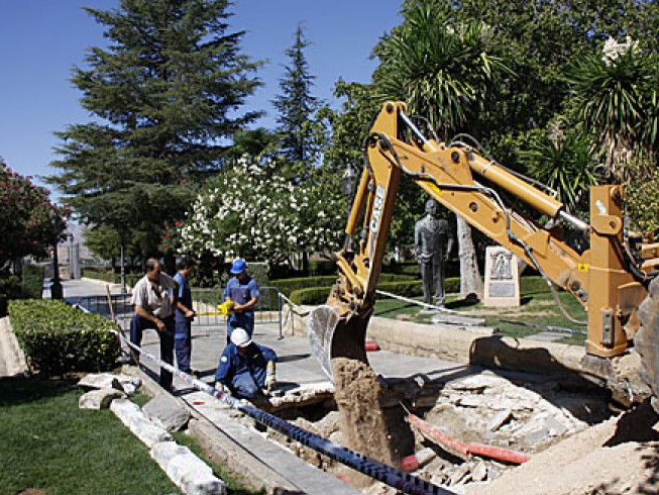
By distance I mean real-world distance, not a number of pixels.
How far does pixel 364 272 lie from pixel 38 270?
18155 millimetres

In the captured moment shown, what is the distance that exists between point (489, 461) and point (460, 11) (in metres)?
20.3

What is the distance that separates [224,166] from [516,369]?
25646 mm

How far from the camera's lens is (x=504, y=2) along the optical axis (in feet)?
77.6

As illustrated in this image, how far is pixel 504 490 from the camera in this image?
16.8 feet

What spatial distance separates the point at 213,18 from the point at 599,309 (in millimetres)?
31366

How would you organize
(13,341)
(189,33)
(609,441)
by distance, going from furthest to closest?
(189,33), (13,341), (609,441)

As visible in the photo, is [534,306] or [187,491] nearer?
[187,491]

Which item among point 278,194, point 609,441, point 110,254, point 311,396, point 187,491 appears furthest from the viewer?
point 110,254

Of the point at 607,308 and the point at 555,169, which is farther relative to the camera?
the point at 555,169

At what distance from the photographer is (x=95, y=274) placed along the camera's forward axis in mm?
41919

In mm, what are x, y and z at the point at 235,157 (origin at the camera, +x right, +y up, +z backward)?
(-4947, 4755, -31892)

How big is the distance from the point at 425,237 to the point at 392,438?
5.68 meters

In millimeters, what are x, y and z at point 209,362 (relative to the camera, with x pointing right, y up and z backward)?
(-1996, -1902, -10051)

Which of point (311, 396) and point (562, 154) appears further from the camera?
point (562, 154)

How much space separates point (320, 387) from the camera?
323 inches

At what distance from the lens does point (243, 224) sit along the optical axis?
21450mm

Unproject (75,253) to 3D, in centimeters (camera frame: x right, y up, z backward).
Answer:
(-2003, -44, -4734)

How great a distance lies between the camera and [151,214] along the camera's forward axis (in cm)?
2977

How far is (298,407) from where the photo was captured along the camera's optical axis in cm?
796

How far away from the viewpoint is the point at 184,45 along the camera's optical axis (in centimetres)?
3123

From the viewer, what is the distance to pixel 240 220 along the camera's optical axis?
2174 cm

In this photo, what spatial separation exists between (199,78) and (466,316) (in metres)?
23.3
